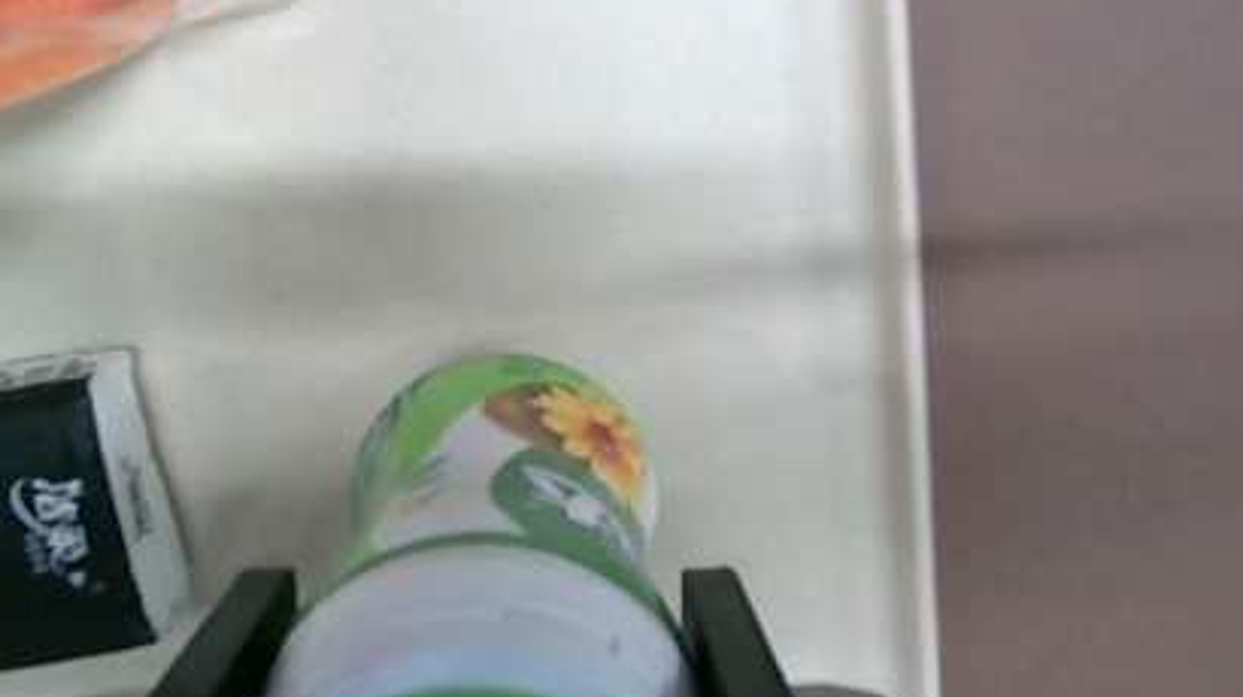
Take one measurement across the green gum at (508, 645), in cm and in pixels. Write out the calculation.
Actual size ~ 4.4 cm
Opposite edges: (283, 645), (680, 645)
Apparent size = 680 - 283 = 397 px
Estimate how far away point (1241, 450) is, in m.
0.245
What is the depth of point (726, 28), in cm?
22.3
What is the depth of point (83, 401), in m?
0.206
